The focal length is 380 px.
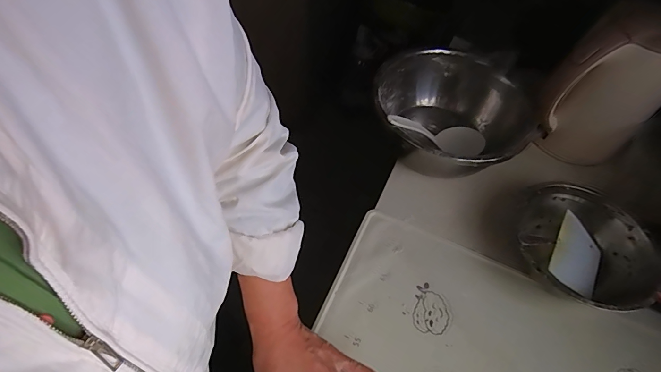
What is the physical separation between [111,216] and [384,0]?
1.459m

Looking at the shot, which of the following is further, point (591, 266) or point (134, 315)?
point (591, 266)

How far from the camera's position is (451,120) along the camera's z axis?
679 millimetres

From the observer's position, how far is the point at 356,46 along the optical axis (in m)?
1.414

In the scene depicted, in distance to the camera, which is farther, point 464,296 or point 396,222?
point 396,222

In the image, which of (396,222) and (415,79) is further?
(415,79)

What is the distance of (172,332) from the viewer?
0.238 metres

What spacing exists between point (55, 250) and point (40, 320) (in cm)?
3.4

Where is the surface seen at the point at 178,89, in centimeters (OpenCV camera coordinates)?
(-8.1, -5.1, 20.1)

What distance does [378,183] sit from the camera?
5.164 ft

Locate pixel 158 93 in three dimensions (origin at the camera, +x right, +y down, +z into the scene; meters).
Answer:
(-0.089, -0.048, 0.196)

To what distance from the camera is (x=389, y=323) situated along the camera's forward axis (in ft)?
1.576

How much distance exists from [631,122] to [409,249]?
0.366 meters

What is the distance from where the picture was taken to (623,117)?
530 millimetres

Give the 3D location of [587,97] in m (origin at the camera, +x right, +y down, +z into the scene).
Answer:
(0.369, -0.127, 0.544)

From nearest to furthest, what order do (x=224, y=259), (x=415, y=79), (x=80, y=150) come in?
(x=80, y=150), (x=224, y=259), (x=415, y=79)

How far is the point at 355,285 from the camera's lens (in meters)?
0.503

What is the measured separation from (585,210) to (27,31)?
2.041 feet

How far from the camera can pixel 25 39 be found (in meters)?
0.143

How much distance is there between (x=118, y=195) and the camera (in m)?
0.193

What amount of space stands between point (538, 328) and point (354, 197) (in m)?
1.161

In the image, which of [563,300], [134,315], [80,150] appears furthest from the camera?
[563,300]

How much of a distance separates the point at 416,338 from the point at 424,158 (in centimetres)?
27.3
